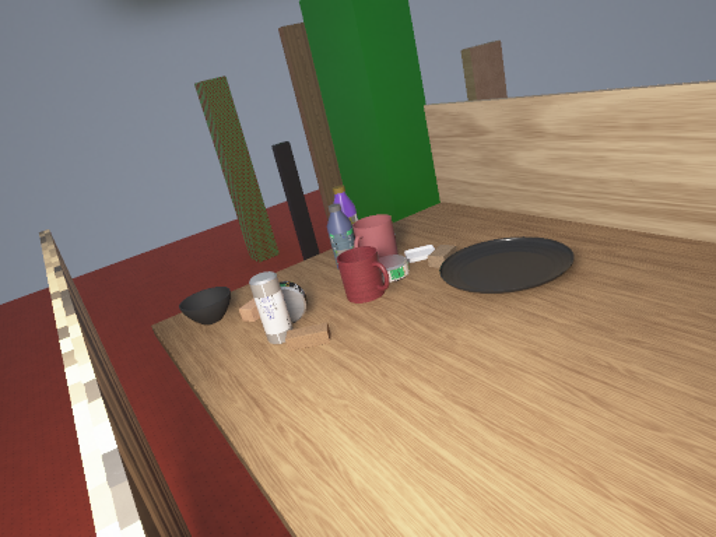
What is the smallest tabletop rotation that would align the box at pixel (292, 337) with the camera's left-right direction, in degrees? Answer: 1 deg
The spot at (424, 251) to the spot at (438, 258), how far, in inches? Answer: 4.9 in
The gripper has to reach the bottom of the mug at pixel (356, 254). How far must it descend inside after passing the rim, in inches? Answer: 3.4 in
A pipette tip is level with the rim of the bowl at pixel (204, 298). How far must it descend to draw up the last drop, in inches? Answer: 2.0 in
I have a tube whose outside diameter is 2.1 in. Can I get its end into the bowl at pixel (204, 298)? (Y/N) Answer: Y
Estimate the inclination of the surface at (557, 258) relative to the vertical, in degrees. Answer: 75 deg
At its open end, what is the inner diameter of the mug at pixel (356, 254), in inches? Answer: 3.2 in
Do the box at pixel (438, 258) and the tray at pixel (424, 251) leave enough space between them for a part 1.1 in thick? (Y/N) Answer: N
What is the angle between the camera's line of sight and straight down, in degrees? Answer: 69 deg
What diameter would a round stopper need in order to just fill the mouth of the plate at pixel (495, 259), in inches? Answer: 10.2 in
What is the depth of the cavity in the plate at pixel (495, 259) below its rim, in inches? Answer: 0.7 in
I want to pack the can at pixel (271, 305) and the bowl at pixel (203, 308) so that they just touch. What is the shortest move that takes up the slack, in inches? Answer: 6.2 in
